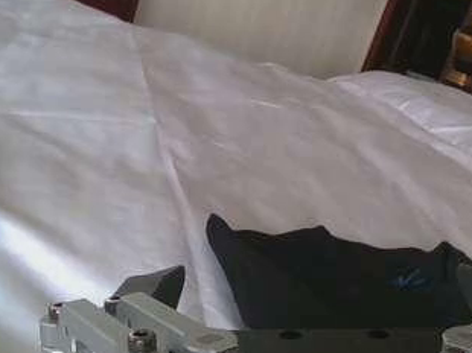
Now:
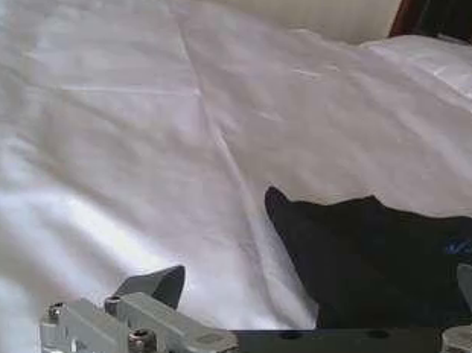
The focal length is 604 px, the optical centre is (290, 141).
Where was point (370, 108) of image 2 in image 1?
[330, 141]
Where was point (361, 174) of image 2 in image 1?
[313, 204]
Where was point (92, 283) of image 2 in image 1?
[18, 307]
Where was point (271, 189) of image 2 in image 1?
[214, 218]
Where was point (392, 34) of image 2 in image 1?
[363, 70]
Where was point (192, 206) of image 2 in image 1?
[133, 233]
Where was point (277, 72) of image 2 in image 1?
[238, 103]
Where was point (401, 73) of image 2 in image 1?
[365, 108]
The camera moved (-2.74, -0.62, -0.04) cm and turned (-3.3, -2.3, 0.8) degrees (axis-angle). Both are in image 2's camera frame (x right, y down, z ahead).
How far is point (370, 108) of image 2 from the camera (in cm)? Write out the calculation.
Match in image 1: (330, 141)
Lens distortion: small
Corrected for the turn = (330, 141) rotated by (3.3, 2.3, -0.8) degrees = (354, 105)
Disparity in x = 354 - 370 = -16 px
Pixels from centre = 354 - 290 = 64 px
Depth = (focal length · move right - pixels from centre · move ahead) / disparity = (604 · (-2.74) - 64 · (-0.04)) / (-16) = (-1654.96 - (-2.56)) / (-16) = -1652.4 / (-16) = 103.3 cm
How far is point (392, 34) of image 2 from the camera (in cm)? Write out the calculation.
Match in image 1: (363, 70)
Lens distortion: small
Corrected for the turn = (363, 70) rotated by (3.3, 2.3, -0.8) degrees = (387, 33)
Disparity in x = 387 - 392 = -5 px, too small to triangulate
Depth ≈ 384.8 cm
